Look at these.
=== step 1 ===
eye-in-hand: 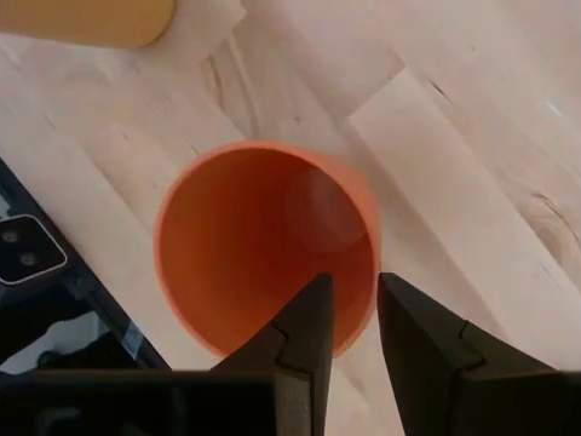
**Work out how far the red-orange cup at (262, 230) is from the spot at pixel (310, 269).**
They're about 38 millimeters apart.

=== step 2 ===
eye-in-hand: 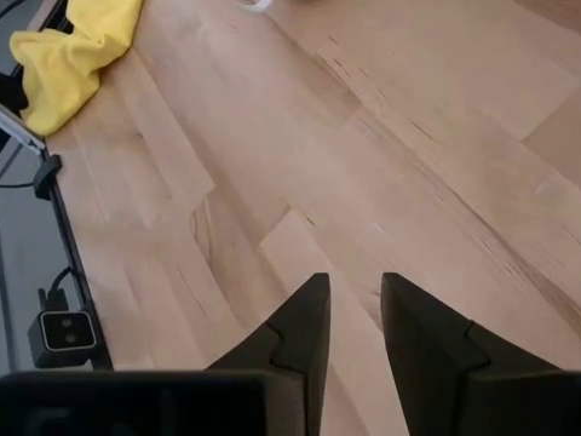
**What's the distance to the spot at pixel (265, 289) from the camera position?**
It's roughly 305 millimeters from the lens.

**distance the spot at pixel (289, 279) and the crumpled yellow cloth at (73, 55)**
410 millimeters or so.

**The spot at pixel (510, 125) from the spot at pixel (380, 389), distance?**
It's about 179 millimeters.

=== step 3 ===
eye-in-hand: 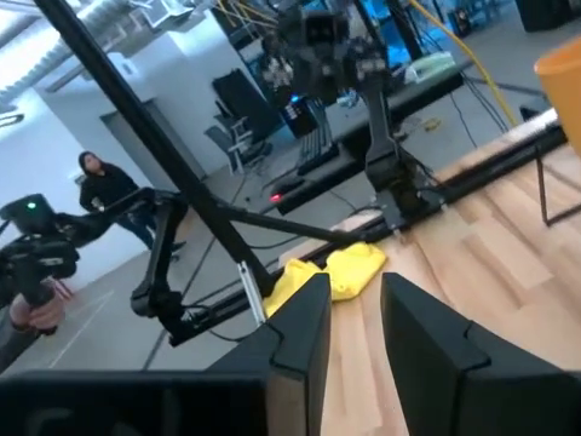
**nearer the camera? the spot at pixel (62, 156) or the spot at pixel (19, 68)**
The spot at pixel (19, 68), I think.

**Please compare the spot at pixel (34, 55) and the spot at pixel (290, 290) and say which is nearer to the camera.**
The spot at pixel (290, 290), by the look of it.

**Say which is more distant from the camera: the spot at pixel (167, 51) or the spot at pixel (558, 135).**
The spot at pixel (167, 51) sits farther back.

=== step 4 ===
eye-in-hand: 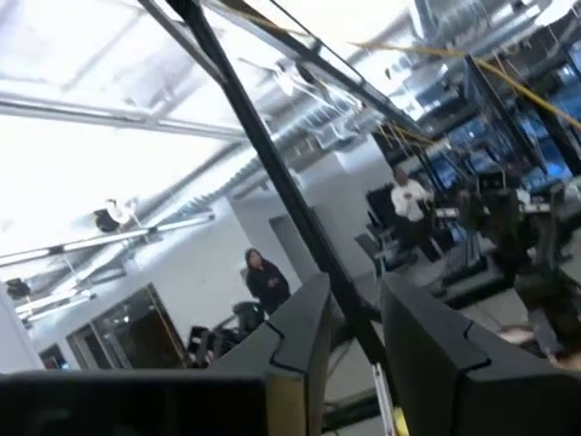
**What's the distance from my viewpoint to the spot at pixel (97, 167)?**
Its depth is about 4004 millimeters.

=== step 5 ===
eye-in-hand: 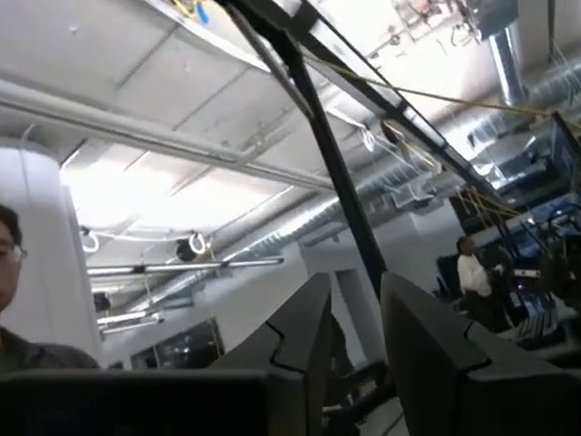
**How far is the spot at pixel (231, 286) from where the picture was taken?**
It's roughly 5749 millimeters from the lens.

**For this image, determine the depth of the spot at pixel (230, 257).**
The spot at pixel (230, 257) sits about 5414 millimeters away.

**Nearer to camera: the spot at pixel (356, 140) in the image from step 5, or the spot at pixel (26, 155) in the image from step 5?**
The spot at pixel (26, 155) in the image from step 5 is nearer the lens.

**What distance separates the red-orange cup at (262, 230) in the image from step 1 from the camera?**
Roughly 197 millimeters.

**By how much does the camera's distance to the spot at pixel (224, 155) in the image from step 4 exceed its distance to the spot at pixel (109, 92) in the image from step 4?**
Around 1970 millimeters deeper.

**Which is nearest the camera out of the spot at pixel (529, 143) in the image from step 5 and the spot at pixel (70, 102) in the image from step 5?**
The spot at pixel (70, 102) in the image from step 5, it seems.

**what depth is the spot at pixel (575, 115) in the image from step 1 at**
Close to 178 millimeters.

